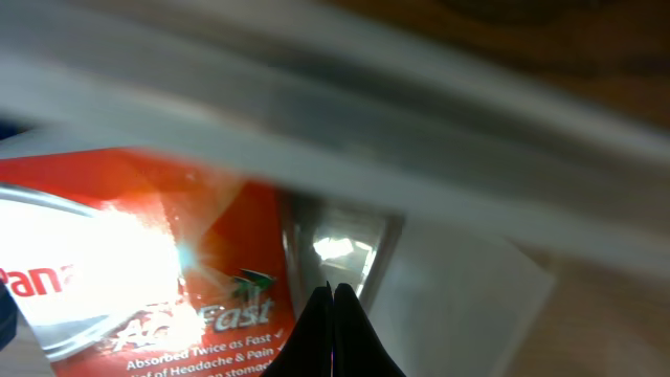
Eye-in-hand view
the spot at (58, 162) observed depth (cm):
8.3
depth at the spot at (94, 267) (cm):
9.0
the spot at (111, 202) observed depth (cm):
8.7
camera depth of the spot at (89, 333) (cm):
9.4
